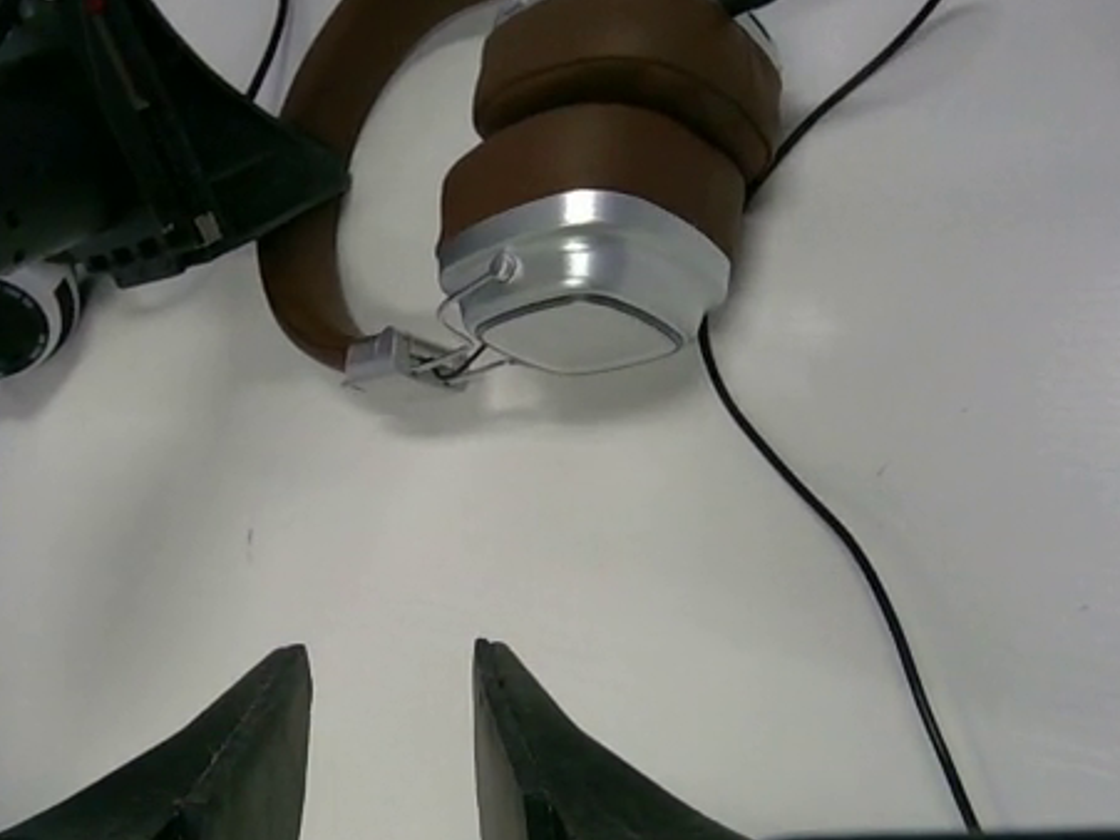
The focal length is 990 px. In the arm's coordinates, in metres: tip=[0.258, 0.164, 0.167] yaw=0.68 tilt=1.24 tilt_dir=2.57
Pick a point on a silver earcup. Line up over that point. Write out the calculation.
Silver earcup: pixel (599, 284)
Going straight down, the gripper lands at: (780, 707)
Offset right in the picture: about -0.007 m
Offset up in the picture: about 0.097 m
Picture right, in the arm's axes = (cos(yaw), sin(yaw)) = (cos(0.68), sin(0.68)) = (0.778, 0.629)
Picture up, in the arm's axes = (-sin(yaw), cos(yaw)) = (-0.629, 0.778)
Move = offset right * picture right + offset up * picture up = -0.007 * (0.778, 0.629) + 0.097 * (-0.629, 0.778) = (-0.066, 0.071) m
New position = tip + move = (0.258, 0.164) + (-0.066, 0.071) = (0.192, 0.235) m
Length of the move = sqrt((-0.066)^2 + 0.071^2) = 0.097 m
Lined up to begin with (within 0.02 m)? 0.097 >= 0.02, so no
